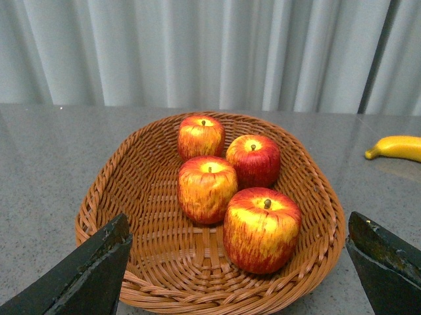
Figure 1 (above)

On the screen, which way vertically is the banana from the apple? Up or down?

up

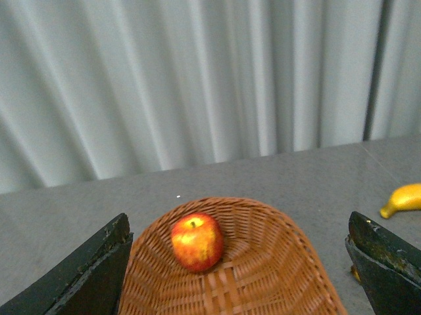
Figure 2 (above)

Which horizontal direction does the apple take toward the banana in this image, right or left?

right

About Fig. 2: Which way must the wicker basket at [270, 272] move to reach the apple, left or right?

left

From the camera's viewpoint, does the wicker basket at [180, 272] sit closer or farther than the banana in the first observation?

closer

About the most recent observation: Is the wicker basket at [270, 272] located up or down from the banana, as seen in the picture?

down

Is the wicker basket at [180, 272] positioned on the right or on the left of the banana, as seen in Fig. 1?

left

